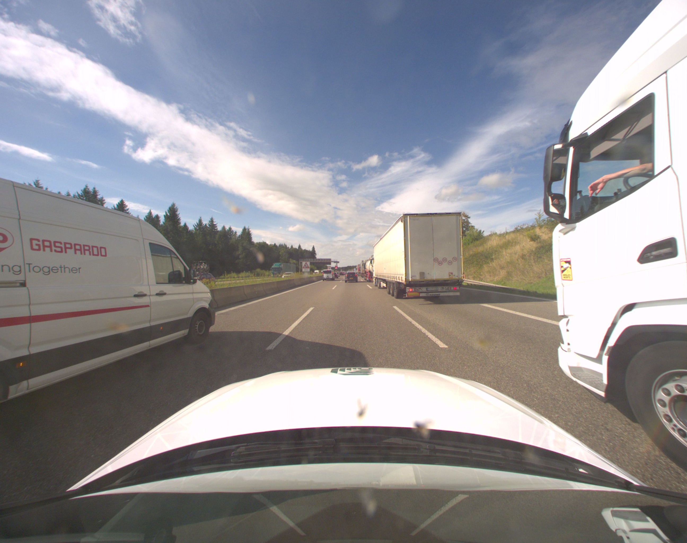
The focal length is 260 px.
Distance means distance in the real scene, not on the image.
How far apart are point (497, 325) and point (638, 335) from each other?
475 centimetres

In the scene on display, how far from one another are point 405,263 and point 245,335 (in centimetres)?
725

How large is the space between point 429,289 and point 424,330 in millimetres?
5410

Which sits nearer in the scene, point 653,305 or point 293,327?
point 653,305

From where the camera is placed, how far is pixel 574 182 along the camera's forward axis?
286 centimetres

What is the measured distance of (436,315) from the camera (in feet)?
28.0

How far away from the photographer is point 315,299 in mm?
14713

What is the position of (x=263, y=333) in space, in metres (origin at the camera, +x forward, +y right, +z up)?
(6.47, -2.15, -1.57)

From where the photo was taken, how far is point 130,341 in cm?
390

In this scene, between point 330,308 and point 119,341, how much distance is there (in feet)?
24.8

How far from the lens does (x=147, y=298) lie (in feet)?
13.8

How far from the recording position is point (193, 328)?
5.38 metres

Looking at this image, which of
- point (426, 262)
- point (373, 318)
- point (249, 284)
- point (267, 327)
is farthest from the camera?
point (249, 284)

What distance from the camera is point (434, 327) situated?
670 cm

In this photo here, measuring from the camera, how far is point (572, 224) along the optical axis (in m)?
2.77

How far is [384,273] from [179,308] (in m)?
13.7

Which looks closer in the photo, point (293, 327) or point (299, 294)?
point (293, 327)

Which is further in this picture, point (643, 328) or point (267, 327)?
point (267, 327)

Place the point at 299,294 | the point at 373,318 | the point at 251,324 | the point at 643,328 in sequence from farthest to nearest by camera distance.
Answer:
the point at 299,294 → the point at 373,318 → the point at 251,324 → the point at 643,328

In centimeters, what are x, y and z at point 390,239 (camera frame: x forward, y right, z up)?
(1476, 244, 175)

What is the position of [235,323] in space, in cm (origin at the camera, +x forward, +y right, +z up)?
(782, -343, -161)

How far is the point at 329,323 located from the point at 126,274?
4.86m

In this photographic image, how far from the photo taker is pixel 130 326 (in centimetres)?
387
